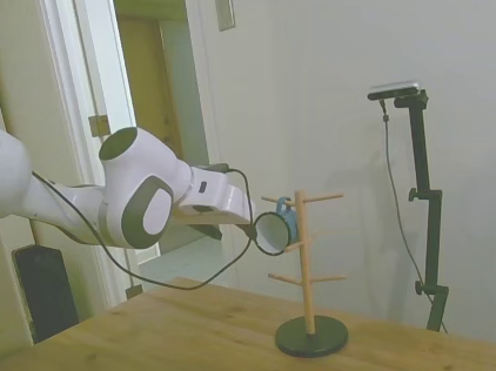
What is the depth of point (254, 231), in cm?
90.6
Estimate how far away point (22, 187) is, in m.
0.521
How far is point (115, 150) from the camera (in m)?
0.660
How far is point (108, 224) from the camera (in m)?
0.665
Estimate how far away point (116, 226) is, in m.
0.656
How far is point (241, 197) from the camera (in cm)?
78.1
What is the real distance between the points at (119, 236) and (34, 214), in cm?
12.3
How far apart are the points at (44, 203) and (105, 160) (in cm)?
10.7
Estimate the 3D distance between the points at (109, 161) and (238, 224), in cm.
27.8
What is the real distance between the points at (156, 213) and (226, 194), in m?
0.136
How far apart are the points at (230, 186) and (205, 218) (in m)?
0.099
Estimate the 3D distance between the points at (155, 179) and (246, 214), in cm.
17.9
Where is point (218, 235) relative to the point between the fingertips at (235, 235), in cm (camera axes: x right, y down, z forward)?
-3.7, 0.0, 1.5
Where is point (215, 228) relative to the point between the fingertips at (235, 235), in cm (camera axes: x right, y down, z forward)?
-4.1, -1.4, 0.9
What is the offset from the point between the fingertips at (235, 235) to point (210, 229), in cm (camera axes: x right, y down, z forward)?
-5.0, -1.2, -0.5
